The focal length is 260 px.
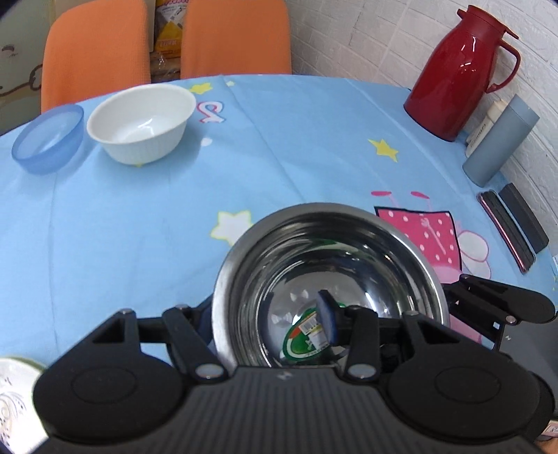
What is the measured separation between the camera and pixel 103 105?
20.0cm

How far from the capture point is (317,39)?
0.792 metres

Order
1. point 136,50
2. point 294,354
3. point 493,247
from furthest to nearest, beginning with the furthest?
1. point 136,50
2. point 493,247
3. point 294,354

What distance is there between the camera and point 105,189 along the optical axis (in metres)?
0.203

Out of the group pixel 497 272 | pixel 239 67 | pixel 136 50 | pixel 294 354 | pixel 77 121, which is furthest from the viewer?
pixel 239 67

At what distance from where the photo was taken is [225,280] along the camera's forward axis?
0.117 m

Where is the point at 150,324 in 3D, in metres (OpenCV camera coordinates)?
(-0.054, 0.036, 0.087)

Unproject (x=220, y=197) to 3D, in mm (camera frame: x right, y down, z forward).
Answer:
(-61, -32, 229)

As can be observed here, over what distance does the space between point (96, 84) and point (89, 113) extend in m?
0.466

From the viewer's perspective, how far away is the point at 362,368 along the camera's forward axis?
0.061m

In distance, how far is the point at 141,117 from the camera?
0.800 ft

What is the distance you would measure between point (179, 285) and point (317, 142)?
232mm

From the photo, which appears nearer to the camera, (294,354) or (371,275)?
(294,354)

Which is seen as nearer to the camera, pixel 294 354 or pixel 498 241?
pixel 294 354

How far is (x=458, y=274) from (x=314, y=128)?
0.257m

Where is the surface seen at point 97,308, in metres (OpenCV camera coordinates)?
(-0.140, 0.056, 0.147)

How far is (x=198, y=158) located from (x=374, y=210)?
19.1 centimetres

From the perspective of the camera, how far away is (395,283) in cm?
15.8

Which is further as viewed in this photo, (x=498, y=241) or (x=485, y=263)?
(x=498, y=241)

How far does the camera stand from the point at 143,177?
0.725 feet

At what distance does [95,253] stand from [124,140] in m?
0.140

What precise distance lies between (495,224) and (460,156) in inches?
6.67

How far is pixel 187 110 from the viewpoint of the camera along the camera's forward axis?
0.232 m
